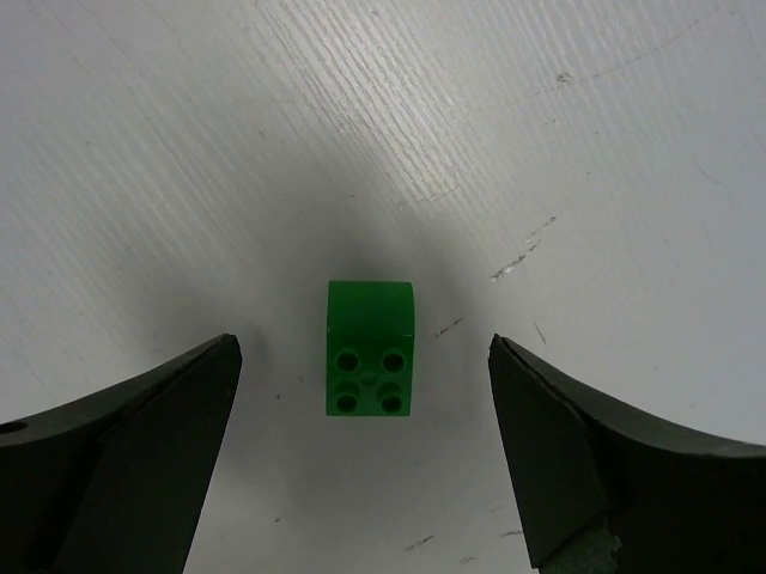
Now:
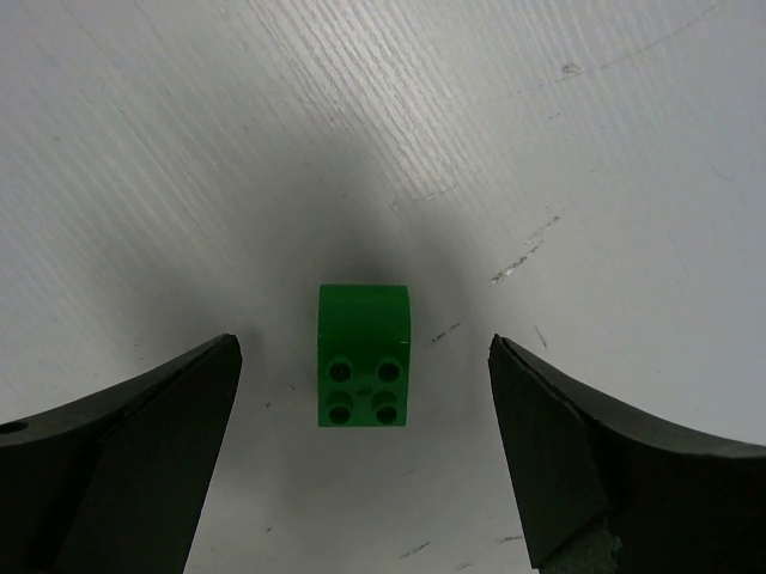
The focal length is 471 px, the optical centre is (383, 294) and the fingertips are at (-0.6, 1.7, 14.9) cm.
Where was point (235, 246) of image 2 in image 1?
[249, 245]
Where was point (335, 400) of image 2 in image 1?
[343, 389]
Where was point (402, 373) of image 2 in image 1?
[406, 364]
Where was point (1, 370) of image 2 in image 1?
[28, 360]
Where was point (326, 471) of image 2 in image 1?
[333, 462]
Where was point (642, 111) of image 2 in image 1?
[633, 118]
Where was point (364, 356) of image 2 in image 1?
[370, 347]
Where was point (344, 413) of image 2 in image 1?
[351, 401]
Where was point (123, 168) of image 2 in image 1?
[148, 170]
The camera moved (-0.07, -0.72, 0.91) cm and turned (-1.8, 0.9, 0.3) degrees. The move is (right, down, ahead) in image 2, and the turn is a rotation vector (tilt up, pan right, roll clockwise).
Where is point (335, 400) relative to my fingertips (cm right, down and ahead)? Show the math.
Same point in image 1: (343, 389)
Lens distortion: small
Without the rotation = (343, 389) rotated by (1.8, -0.9, -0.3) degrees = (336, 374)
Shift in y = 374 − 400 = -26 px
Pixels from centre = 374 − 294 = 80 px
Depth = (focal length × move down − pixels from centre × move ahead) / shift = (471 × (-0.72) − 80 × 0.91) / (-26) = (-339.12 − 72.8) / (-26) = -411.92 / (-26) = 15.8 cm
Right of the camera = (x − centre x) × depth / focal length = (335 − 383) × 15.8 / 471 = -1.6 cm
Down from the camera = (y − centre y) × depth / focal length = (400 − 294) × 15.8 / 471 = 3.6 cm
Offset = (right, down, depth) − fingertips = (-1.6, 3.6, 15.8) − (-0.6, 1.7, 14.9) = (-1.0, 1.9, 0.9) cm
Is that point where the fingertips would close? no
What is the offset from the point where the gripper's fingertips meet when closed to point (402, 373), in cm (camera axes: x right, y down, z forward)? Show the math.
Same point in image 1: (406, 364)
Lens distortion: small
Without the rotation = (406, 364) rotated by (1.8, -0.9, -0.3) degrees = (399, 349)
Shift in y = 349 − 373 = -24 px
Pixels from centre = 349 − 294 = 55 px
Depth = (focal length × move down − pixels from centre × move ahead) / shift = (471 × (-0.72) − 55 × 0.91) / (-24) = (-339.12 − 50.05) / (-24) = -389.17 / (-24) = 16.2 cm
Right of the camera = (x − centre x) × depth / focal length = (402 − 383) × 16.2 / 471 = 0.7 cm
Down from the camera = (y − centre y) × depth / focal length = (373 − 294) × 16.2 / 471 = 2.7 cm
Offset = (right, down, depth) − fingertips = (0.7, 2.7, 16.2) − (-0.6, 1.7, 14.9) = (1.3, 1.0, 1.3) cm
Is that point where the fingertips would close? maybe
